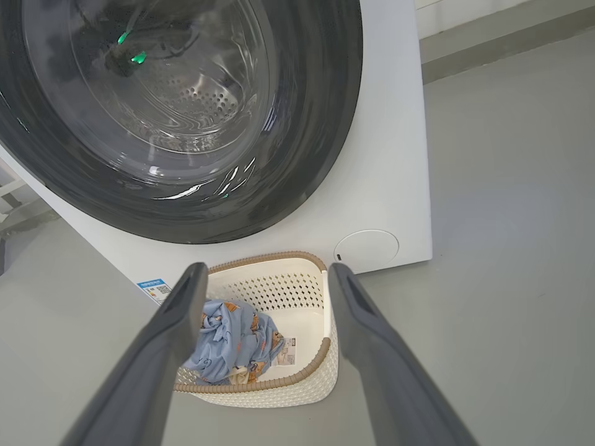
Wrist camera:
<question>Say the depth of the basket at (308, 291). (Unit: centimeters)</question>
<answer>From the look of it, the basket at (308, 291) is 55.2 cm from the camera.</answer>
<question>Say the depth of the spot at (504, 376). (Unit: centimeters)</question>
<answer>From the look of it, the spot at (504, 376) is 41.4 cm from the camera.</answer>
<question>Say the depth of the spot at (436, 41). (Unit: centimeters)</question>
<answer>From the look of it, the spot at (436, 41) is 114.9 cm from the camera.</answer>
